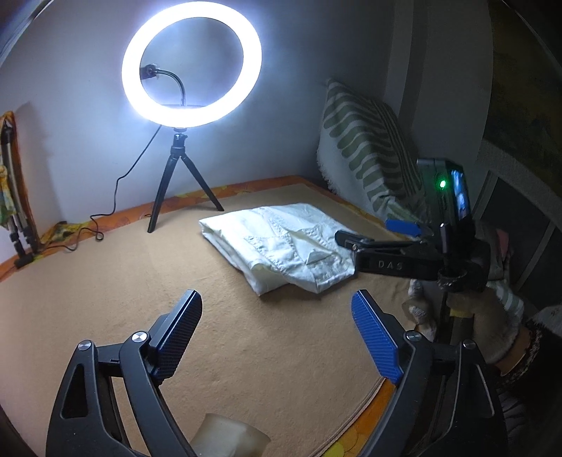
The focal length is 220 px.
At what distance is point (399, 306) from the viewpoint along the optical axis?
0.31 m

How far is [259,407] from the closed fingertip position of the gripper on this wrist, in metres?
0.15

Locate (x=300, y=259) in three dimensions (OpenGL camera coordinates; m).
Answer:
(0.037, -0.041, -0.322)

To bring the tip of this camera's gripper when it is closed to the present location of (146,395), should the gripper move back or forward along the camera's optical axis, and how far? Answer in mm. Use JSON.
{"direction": "back", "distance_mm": 91}

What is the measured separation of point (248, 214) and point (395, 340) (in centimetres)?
35.9

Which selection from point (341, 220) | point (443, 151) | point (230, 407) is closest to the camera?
point (230, 407)

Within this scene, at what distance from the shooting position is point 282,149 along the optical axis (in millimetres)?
625

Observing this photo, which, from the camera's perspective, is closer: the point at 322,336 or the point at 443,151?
the point at 322,336

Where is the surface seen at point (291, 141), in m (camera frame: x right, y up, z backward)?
(0.050, 0.283, -0.627)

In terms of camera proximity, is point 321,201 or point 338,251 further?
point 321,201

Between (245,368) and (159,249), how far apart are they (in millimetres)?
247

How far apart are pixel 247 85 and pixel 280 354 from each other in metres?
0.41

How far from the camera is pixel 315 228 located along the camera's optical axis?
38.5 centimetres

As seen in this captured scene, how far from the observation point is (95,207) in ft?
1.16

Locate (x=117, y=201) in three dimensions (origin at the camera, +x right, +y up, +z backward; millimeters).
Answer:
(-360, 72, -388)

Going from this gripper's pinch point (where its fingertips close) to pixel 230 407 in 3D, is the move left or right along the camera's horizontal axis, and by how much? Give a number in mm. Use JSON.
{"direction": "left", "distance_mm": 46}

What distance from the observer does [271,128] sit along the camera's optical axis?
55.7 cm

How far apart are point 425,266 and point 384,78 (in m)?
1.00

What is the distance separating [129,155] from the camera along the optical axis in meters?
0.36

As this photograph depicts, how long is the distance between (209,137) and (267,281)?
1.235ft

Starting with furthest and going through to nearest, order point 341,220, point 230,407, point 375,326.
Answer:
point 341,220, point 230,407, point 375,326

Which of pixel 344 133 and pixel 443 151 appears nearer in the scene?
pixel 344 133

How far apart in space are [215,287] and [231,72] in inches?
14.48

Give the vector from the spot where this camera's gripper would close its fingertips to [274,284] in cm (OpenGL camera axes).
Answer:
(-0.2, -3.8, -16.3)

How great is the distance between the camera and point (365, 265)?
16.6 centimetres

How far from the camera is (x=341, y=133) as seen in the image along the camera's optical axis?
0.60m

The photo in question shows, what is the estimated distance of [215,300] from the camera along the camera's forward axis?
27.6cm
